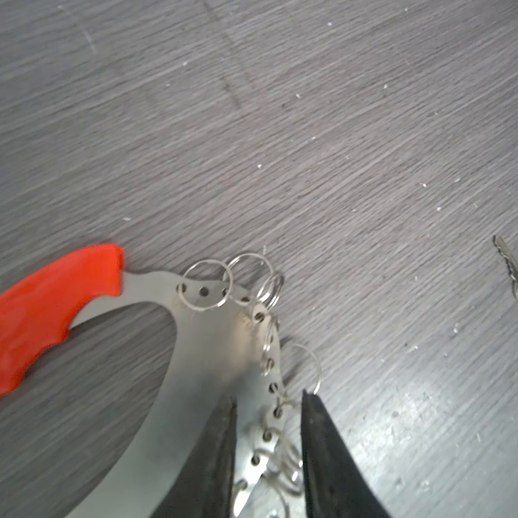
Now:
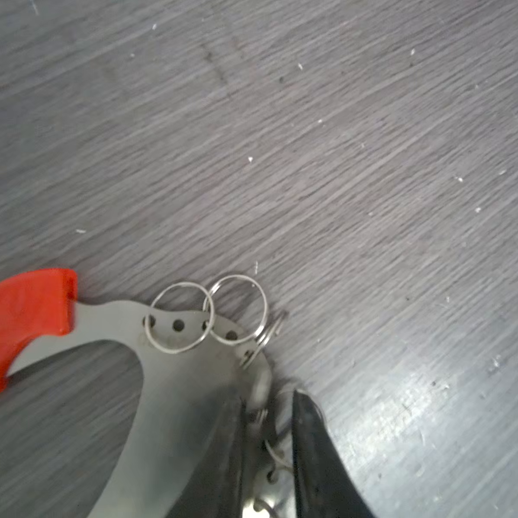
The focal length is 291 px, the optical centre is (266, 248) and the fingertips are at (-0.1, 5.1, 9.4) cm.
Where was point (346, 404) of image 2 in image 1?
[336, 359]
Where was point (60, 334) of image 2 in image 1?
[112, 296]
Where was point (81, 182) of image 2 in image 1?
[127, 181]
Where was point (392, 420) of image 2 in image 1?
[373, 373]
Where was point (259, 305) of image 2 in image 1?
[267, 279]
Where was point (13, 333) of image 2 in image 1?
[76, 294]
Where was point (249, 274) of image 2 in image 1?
[259, 253]
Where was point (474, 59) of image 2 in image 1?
[434, 92]
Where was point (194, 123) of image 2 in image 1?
[215, 138]
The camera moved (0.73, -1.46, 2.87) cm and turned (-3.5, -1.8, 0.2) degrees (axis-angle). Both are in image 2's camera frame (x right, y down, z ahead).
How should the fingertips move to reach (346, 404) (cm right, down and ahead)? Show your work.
Same point in image 1: (336, 359)
Lens distortion: small
Corrected for the turn = (336, 359) rotated by (3.5, 1.8, -0.2) degrees = (345, 340)
Shift in y = 340 - 404 = -64 px
Pixels from centre = 340 - 248 = 92 px
Depth = (focal length * move down - pixels from centre * move ahead) / shift = (291 * (-1.46) - 92 * 2.87) / (-64) = (-424.86 - 264.04) / (-64) = -688.9 / (-64) = 10.8 cm
Right of the camera ~ 3.0 cm
Down from the camera ~ 5.4 cm
From the fingertips = (right, down, depth) - fingertips = (3.0, 5.4, 10.8) - (-0.1, 5.1, 9.4) = (3.1, 0.3, 1.4) cm
Between the fingers? maybe
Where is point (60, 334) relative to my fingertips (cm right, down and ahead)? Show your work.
Same point in image 1: (112, 296)
Lens distortion: small
Corrected for the turn = (112, 296) rotated by (3.5, 1.8, -0.2) degrees = (125, 278)
Shift in x = 125 - 60 = 65 px
Pixels from centre = 125 - 266 = -141 px
Depth = (focal length * move right - pixels from centre * move ahead) / shift = (291 * 0.73 - (-141) * 2.87) / 65 = (212.43 - (-404.67)) / 65 = 617.1 / 65 = 9.5 cm
Right of the camera = (x - centre x) * depth / focal length = (60 - 266) * 9.5 / 291 = -6.7 cm
Down from the camera = (y - centre y) * depth / focal length = (334 - 248) * 9.5 / 291 = 2.8 cm
From the fingertips = (right, down, depth) - fingertips = (-6.7, 2.8, 9.5) - (-0.1, 5.1, 9.4) = (-6.6, -2.3, 0.1) cm
Between the fingers? no
